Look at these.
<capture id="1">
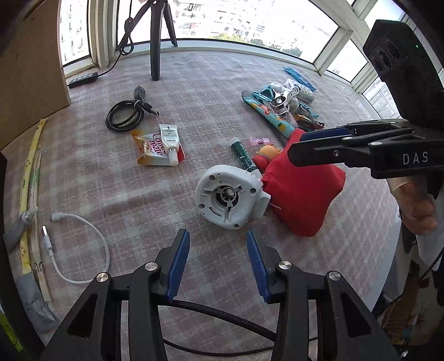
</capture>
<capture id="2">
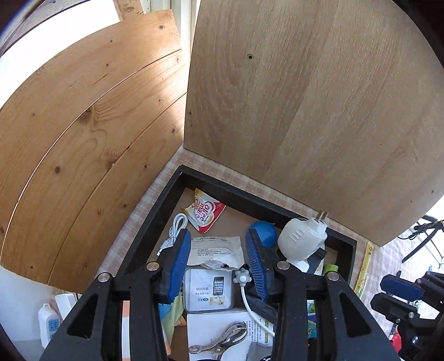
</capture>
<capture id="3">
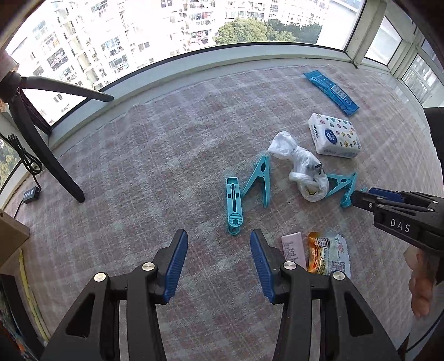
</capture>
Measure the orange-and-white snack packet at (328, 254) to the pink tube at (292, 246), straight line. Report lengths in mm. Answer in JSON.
{"value_mm": 47}

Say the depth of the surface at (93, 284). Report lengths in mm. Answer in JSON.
{"value_mm": 55}

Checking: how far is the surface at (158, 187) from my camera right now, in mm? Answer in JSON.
{"value_mm": 177}

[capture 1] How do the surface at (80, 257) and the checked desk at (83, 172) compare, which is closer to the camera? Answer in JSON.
{"value": "surface at (80, 257)"}

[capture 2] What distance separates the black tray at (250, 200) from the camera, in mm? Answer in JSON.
{"value_mm": 253}

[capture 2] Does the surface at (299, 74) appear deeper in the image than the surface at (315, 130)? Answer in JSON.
{"value": false}

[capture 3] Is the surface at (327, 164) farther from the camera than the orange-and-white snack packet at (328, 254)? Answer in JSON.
{"value": true}

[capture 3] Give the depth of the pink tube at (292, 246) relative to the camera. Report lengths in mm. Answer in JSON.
{"value_mm": 140}

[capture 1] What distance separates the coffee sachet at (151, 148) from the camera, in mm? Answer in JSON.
{"value_mm": 188}

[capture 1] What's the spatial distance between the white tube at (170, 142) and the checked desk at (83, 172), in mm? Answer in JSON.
{"value_mm": 117}

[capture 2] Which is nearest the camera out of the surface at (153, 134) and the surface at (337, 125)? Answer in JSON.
{"value": "surface at (337, 125)"}

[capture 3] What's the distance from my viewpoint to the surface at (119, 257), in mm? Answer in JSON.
{"value_mm": 150}

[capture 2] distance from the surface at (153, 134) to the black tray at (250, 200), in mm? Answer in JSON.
{"value_mm": 192}

